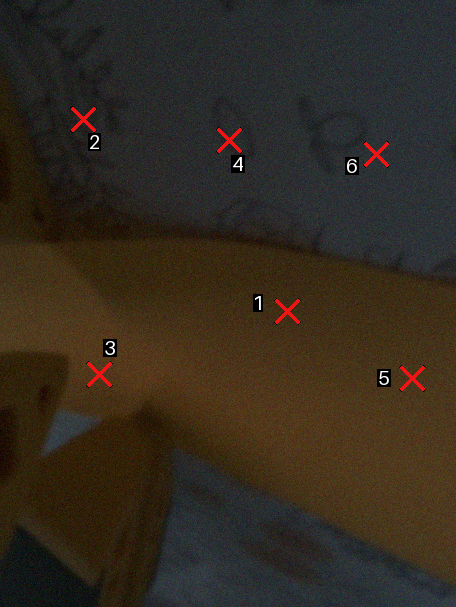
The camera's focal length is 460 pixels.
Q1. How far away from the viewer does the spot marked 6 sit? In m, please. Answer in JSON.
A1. {"answer_m": 0.054}

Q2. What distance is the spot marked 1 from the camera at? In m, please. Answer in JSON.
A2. {"answer_m": 0.081}

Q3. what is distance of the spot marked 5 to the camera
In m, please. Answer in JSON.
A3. {"answer_m": 0.079}

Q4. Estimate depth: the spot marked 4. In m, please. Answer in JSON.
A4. {"answer_m": 0.062}

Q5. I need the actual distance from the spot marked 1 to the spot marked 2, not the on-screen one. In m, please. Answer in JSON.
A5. {"answer_m": 0.046}

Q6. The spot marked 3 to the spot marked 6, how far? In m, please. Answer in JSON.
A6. {"answer_m": 0.105}

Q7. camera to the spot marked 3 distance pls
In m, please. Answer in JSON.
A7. {"answer_m": 0.135}

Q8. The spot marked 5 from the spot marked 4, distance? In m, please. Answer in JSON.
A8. {"answer_m": 0.050}

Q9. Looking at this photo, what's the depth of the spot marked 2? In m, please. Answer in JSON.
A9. {"answer_m": 0.070}

